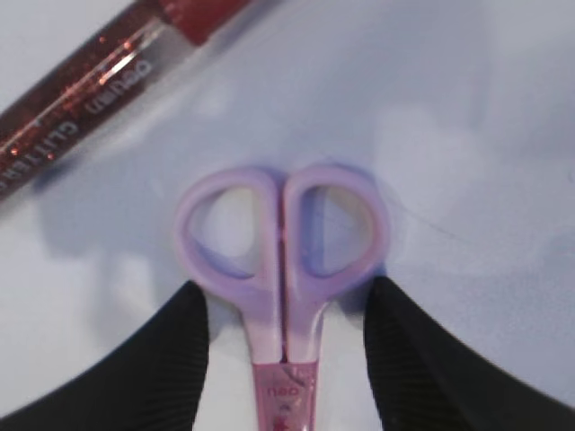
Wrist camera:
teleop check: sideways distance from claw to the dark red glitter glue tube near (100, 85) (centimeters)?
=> left 3.7
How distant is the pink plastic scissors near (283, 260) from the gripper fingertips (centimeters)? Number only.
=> 1.3
